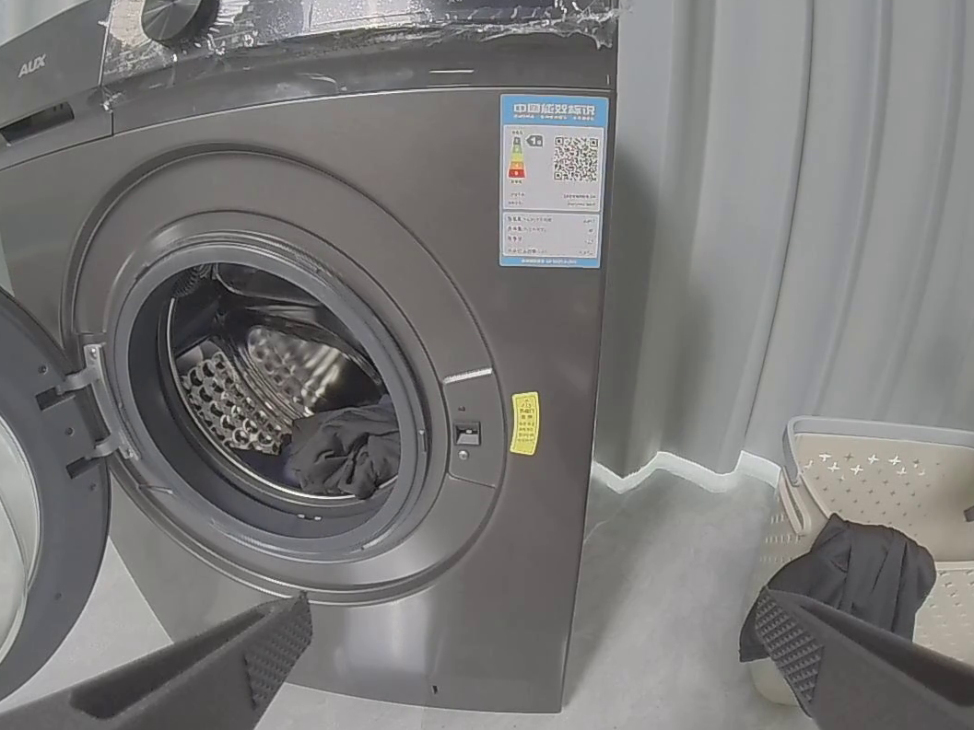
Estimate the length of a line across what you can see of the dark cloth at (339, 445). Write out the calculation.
Physical size: about 9.3 cm
Edges: (333, 410), (349, 494)
Size in the image = sqrt((349 - 333)^2 + (494 - 410)^2) = 86 px
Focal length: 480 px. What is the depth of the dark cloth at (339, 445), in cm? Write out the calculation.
Distance = focal length * physical size / size in the image = 480 * 9.3 / 86 = 51.9 cm
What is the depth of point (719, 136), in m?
0.825
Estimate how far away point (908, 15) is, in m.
0.637
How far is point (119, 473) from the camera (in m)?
0.429
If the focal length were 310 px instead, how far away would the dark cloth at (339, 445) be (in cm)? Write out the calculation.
Distance = focal length * physical size / size in the image = 310 * 9.3 / 86 = 33.5 cm
